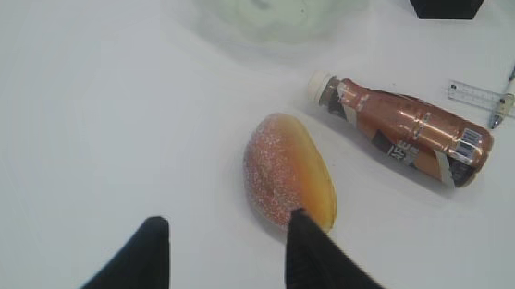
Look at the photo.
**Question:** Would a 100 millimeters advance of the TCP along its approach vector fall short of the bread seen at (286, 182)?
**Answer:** yes

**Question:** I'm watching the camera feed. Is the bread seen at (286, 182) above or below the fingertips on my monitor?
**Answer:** above

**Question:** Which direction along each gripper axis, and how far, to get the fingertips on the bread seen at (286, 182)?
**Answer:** 1.9 inches right, 3.5 inches down, 8.1 inches forward

